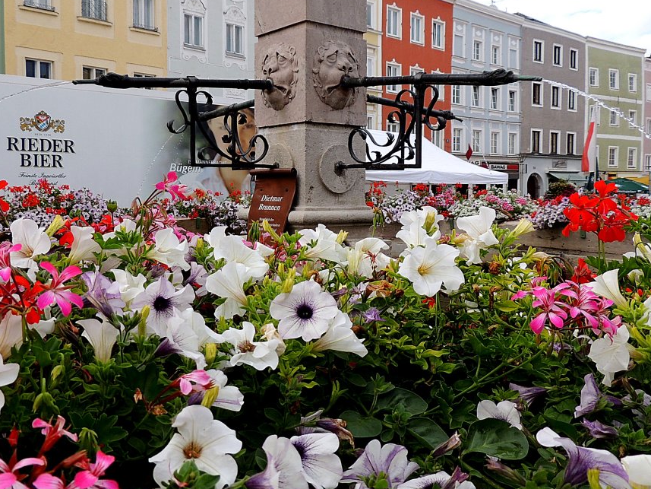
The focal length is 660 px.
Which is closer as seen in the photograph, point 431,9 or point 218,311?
point 218,311

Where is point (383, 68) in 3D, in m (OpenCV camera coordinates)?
(2.51, -7.68, 28.71)

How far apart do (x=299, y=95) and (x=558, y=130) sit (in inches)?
1463

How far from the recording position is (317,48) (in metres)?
3.49

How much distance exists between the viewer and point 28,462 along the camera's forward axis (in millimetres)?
654

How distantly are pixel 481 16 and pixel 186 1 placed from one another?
17.3 m

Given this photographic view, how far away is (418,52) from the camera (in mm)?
30159

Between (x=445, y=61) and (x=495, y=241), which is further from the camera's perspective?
(x=445, y=61)

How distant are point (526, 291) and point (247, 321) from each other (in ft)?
1.87

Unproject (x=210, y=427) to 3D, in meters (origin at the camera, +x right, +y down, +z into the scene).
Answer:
(-0.14, 0.22, 0.80)

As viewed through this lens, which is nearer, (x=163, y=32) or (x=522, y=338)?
(x=522, y=338)

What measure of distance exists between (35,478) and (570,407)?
901mm

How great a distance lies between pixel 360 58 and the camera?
3.70m

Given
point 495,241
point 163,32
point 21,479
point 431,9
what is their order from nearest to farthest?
point 21,479 < point 495,241 < point 163,32 < point 431,9

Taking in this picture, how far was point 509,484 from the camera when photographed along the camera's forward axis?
3.35ft

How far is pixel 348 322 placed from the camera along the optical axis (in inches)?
42.5

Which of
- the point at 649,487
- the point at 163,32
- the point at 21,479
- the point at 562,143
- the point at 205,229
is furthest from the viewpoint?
the point at 562,143

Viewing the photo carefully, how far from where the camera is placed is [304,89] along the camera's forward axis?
349 cm

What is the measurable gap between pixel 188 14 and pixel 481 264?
22053 mm

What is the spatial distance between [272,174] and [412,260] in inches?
96.5

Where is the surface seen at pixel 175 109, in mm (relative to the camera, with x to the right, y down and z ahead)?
(-2747, -2482, 12030)

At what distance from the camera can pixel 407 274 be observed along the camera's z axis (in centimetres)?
126

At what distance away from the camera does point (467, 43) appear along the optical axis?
3258 centimetres
